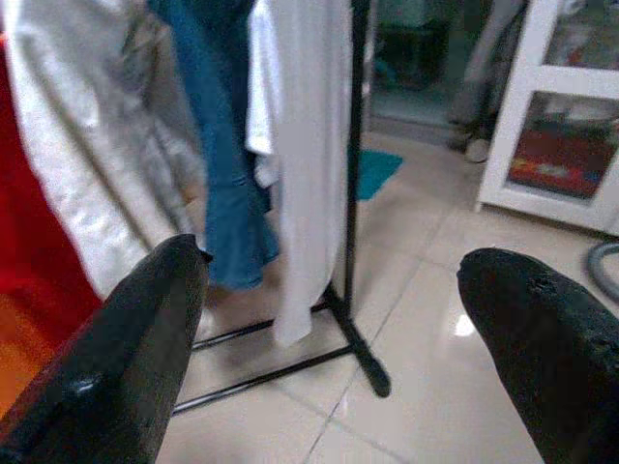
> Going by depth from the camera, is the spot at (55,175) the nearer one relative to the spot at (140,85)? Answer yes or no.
Yes.
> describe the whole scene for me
It's an indoor room with a shiny tiled floor, seen between two dark gripper fingers. Clothes hang from a black rack on the left, and a white cabinet with glass panels stands at the upper right. A teal mat or cloth lies on the floor behind the rack.
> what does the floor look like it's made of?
It looks like glossy, light-coloured tile.
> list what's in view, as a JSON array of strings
["hanging clothes", "black clothes rack", "white cabinet with glass panels", "teal mat or cloth", "grey hose or cable", "tiled floor", "dark gripper fingers"]
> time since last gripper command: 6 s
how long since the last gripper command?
It's been 6 s since the last gripper command.
